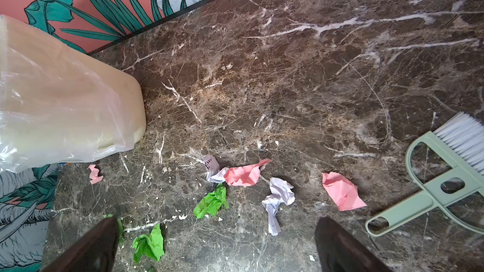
### To hide the looped mint handle near (430,199), which half of the photo should you cover, the left or right?
(1) right (2) left
(1) right

### Suppose the looped mint handle near (430,199) and the pink scrap near (242,175) trade spots. Would the looped mint handle near (430,199) then be the one farther right in the image?
(1) yes (2) no
(2) no

### If the pink scrap near (242,175) were perfectly sharp in this shot, would any blur on the looped mint handle near (430,199) come from it being in front of the focus or behind the focus?
(1) in front of the focus (2) behind the focus
(1) in front of the focus

### Is `depth(the looped mint handle near (430,199)) - depth(the pink scrap near (242,175))` positive or negative?
(1) positive (2) negative
(2) negative

